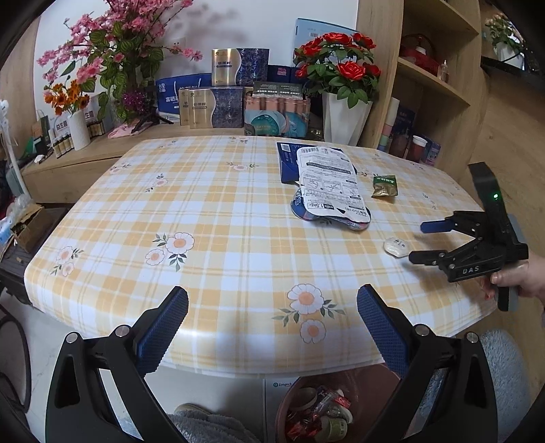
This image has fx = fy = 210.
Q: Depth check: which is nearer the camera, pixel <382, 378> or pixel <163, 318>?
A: pixel <163, 318>
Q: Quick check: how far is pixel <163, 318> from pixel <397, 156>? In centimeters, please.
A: about 89.8 cm
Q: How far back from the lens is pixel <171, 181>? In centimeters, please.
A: about 37.2 cm
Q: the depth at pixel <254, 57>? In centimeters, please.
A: about 58.4 cm
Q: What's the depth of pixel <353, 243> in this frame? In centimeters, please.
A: about 28.6 cm
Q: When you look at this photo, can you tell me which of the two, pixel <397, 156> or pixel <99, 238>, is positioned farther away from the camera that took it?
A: pixel <397, 156>
